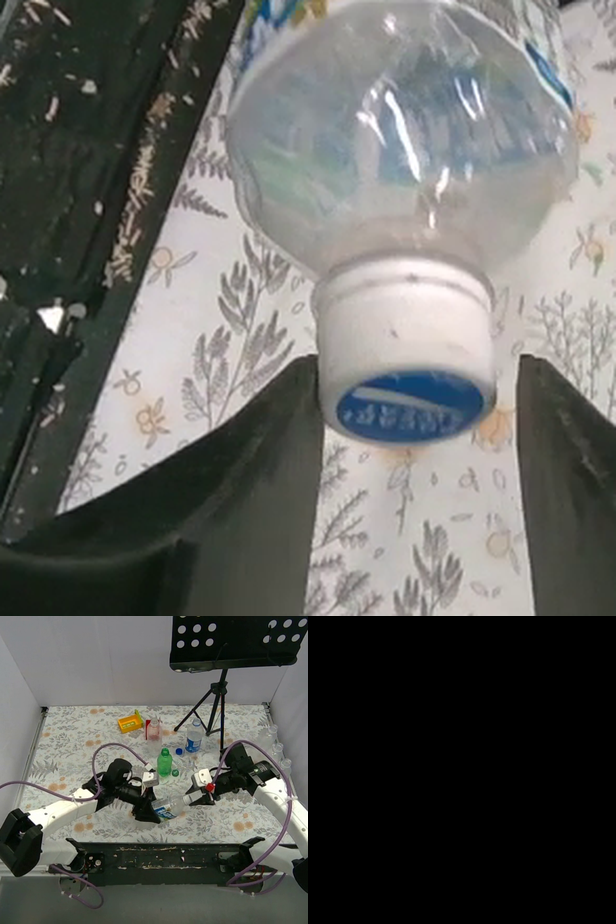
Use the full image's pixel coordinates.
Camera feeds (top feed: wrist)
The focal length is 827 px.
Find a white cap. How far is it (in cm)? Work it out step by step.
Position in the image: (405, 335)
Endpoints: (319, 357), (492, 341)
Size in the image = √((492 − 319)² + (357 − 341)²) = 174 px
Actual size ≈ 2.8 cm
Depth = focal length × actual size ÷ size in the image = 827 × 2.8 ÷ 174 = 13.3 cm
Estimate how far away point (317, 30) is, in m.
0.14
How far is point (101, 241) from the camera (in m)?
0.33
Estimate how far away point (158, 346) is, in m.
0.32
